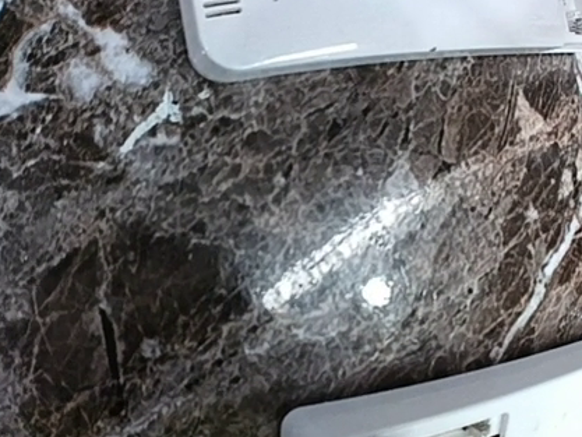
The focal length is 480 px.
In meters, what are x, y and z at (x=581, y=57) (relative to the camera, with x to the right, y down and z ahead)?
(0.102, -0.057, 0.141)

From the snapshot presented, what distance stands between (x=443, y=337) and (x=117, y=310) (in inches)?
3.49

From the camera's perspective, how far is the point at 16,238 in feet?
0.294

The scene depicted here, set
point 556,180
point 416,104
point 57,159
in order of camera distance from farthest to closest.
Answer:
point 556,180
point 416,104
point 57,159

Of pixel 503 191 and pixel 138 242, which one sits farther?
pixel 503 191

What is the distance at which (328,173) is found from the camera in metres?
0.113

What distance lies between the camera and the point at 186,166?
3.98 inches

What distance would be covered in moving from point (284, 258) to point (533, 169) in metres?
0.085

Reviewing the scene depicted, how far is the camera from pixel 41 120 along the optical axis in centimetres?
8.9

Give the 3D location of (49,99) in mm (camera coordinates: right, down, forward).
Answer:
(-50, -25, 89)

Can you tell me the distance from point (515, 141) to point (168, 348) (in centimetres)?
11.3

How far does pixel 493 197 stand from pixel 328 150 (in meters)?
0.055

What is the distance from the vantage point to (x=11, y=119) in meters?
0.087

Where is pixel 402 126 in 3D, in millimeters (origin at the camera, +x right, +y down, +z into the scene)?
(28, -23, 118)

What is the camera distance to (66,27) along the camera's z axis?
8.8 centimetres

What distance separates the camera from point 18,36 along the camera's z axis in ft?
0.279

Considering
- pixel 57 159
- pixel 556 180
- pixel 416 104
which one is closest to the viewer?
pixel 57 159

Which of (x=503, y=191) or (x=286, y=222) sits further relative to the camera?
(x=503, y=191)

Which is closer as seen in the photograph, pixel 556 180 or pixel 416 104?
pixel 416 104

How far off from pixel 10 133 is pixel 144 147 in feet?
0.096

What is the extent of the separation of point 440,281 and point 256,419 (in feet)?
0.203

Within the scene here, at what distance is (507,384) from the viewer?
12.2cm

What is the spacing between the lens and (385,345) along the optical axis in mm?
124
